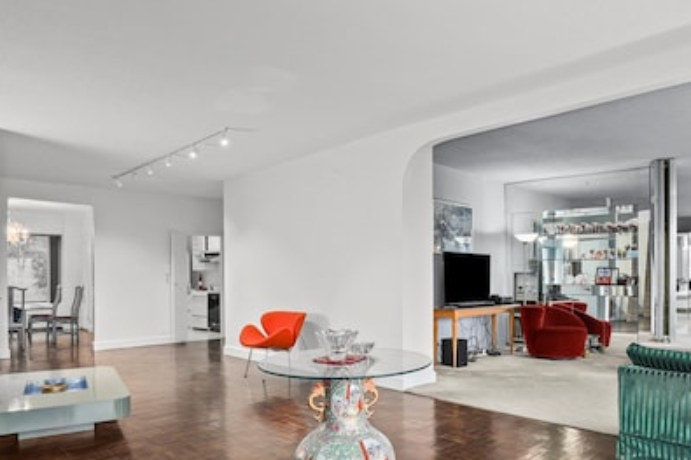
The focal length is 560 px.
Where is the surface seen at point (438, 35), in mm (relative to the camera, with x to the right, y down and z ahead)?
(612, -1247, 3726)

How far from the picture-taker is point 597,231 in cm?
932

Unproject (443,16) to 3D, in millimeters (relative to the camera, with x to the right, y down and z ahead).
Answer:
(597, -1268, 3451)

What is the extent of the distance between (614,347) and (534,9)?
289 inches

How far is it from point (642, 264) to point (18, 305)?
12792 mm

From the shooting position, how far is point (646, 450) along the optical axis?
3322 mm

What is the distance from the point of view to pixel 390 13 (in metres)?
3.42

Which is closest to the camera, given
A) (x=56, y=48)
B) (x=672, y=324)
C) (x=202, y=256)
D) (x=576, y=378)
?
(x=56, y=48)

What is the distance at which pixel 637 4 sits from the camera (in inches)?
125

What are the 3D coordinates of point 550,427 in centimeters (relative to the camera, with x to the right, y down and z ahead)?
(165, 159, 433)

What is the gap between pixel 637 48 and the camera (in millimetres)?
3781

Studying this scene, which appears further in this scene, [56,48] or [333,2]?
[56,48]

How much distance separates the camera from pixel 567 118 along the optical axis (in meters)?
6.08

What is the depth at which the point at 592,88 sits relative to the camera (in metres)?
4.31

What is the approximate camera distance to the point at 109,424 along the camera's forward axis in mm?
4759

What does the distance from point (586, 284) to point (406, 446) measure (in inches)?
262

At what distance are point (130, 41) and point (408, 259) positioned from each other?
334 centimetres

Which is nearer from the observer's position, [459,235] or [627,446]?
[627,446]

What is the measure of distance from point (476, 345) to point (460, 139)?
335 centimetres

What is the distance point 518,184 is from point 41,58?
809 cm

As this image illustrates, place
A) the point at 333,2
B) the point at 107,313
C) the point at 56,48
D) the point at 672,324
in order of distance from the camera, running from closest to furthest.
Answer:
1. the point at 333,2
2. the point at 56,48
3. the point at 672,324
4. the point at 107,313

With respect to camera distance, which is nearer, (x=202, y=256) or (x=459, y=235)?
(x=459, y=235)

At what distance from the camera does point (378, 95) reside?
4.95m
